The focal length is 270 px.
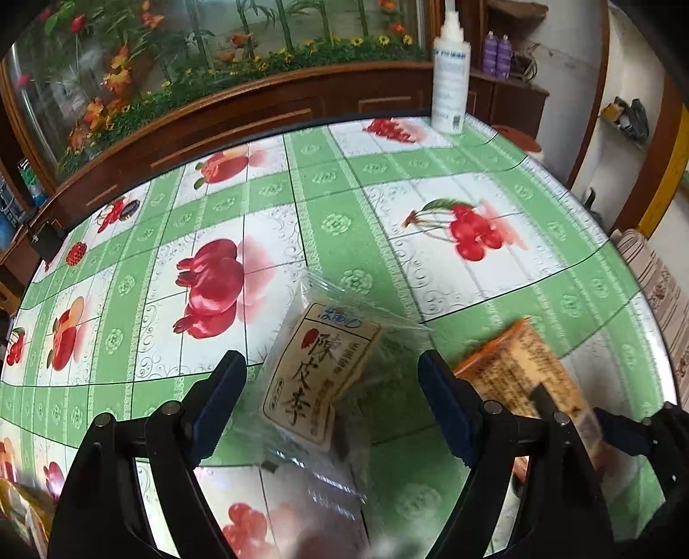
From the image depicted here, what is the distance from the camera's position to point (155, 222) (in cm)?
24.4

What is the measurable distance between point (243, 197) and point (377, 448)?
0.23 metres

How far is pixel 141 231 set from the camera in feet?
0.78

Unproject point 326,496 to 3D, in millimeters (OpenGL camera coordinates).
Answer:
(-2, -105, -98)

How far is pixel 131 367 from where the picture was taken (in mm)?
147

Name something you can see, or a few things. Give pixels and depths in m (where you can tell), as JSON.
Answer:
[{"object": "dark wooden cabinet", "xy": [276, 108], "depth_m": 0.804}, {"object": "pale wall", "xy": [573, 86]}]

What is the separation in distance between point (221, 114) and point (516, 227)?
3.195ft

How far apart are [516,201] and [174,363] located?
31.5 centimetres

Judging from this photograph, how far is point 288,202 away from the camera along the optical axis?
224 mm

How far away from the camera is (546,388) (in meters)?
0.10

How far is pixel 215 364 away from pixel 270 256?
86mm

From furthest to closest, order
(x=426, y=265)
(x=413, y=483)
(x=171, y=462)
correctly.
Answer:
(x=426, y=265)
(x=413, y=483)
(x=171, y=462)

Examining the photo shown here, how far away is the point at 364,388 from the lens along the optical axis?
0.427 ft

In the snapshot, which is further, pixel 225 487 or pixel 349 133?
pixel 349 133

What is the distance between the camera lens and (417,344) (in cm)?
14.0

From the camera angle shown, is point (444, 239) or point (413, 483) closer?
point (413, 483)

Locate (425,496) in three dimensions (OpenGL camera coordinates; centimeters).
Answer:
(4.6, -10.5, -9.2)

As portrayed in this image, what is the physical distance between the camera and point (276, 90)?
2.458 feet
